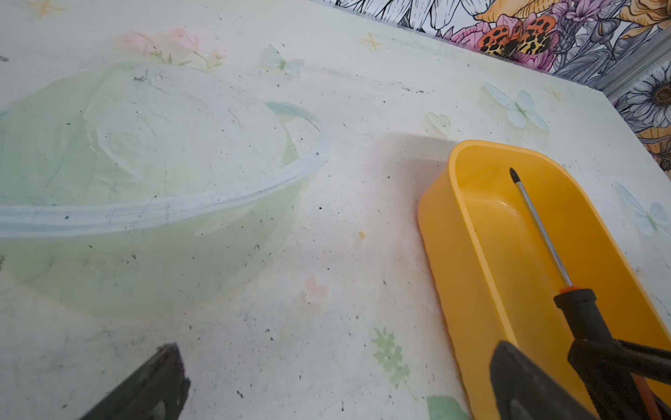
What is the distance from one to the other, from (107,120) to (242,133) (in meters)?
0.094

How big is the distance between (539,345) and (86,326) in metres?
0.325

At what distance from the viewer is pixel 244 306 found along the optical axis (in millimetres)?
204

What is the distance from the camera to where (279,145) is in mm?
270

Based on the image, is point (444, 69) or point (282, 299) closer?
point (282, 299)

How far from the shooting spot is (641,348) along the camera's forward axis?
0.185 m

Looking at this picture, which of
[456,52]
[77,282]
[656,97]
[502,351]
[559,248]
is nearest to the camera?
[502,351]

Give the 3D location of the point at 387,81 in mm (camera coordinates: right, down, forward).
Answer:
(64, -149, 375)

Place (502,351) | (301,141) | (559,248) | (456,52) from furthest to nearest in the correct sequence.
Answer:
(456,52) > (559,248) > (301,141) > (502,351)

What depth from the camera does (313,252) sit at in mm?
237

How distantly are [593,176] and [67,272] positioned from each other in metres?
0.606

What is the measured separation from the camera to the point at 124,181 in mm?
210

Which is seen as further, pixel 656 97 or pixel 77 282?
pixel 656 97

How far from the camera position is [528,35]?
21.47 inches

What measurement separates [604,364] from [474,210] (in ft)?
0.506

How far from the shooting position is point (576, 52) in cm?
60.0

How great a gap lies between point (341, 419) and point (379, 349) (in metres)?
0.046

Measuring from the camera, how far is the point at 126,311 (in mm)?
180

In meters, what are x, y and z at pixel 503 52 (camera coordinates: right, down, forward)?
(0.319, -0.280, 0.571)

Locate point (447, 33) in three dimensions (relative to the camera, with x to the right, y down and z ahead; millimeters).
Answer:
(193, -285, 516)

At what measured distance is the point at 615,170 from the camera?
0.492 m

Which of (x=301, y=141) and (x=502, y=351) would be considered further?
(x=301, y=141)

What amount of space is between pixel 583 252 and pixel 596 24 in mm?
510
